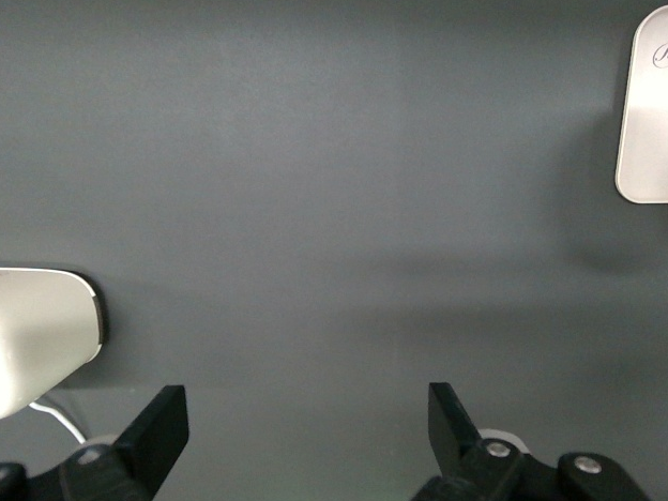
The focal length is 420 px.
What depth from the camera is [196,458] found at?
24.53 inches

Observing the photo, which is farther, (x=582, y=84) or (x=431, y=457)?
(x=431, y=457)

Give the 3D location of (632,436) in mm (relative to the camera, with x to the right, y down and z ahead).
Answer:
(425, 265, 582)

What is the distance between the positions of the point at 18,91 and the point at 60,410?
0.45 meters

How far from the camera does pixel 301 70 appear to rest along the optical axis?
49.9 cm

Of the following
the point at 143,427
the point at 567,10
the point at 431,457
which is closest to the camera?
the point at 143,427

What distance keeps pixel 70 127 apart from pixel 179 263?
0.715 ft

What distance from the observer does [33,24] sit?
500 mm

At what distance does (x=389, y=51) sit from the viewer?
0.49 meters

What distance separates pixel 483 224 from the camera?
0.53m

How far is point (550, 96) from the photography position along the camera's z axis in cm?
49.3

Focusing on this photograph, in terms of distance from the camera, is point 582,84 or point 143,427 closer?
point 143,427

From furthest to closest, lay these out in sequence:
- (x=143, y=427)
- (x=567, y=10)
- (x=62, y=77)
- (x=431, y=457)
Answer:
(x=431, y=457) > (x=62, y=77) > (x=567, y=10) > (x=143, y=427)

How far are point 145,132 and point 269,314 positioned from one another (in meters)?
0.28

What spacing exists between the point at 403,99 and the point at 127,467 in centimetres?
48.0

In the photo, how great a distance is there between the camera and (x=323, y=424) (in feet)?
1.97

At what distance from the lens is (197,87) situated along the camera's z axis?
508mm

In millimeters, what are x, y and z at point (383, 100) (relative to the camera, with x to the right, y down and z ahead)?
(60, -182, 502)

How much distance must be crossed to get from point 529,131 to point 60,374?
0.64 metres

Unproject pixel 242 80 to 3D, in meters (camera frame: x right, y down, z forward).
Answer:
(-0.111, -0.206, 0.504)

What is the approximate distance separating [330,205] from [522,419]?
0.41 m

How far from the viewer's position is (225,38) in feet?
1.62
